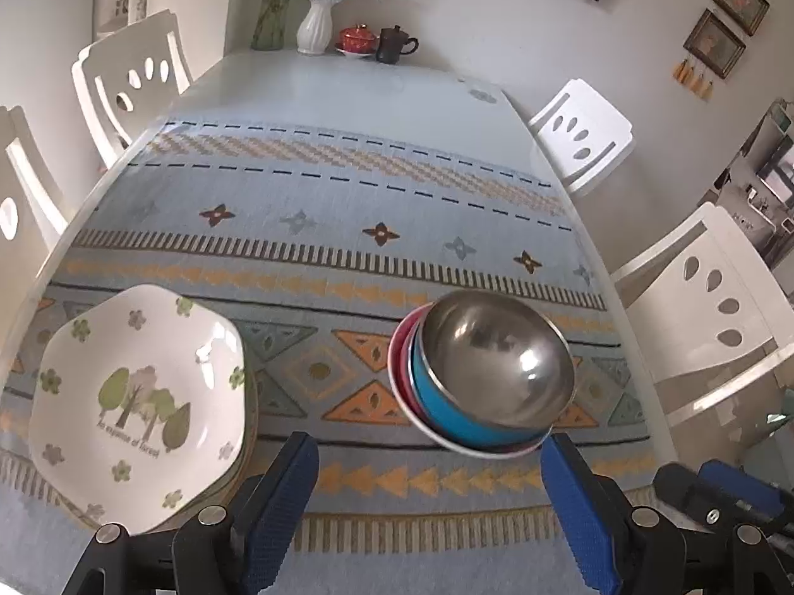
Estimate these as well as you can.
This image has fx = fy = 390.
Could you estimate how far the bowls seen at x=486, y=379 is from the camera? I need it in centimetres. 29.1
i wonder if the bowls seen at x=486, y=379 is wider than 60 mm yes
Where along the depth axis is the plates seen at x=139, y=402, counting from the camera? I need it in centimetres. 23.4
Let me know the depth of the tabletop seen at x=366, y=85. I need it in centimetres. 72.2
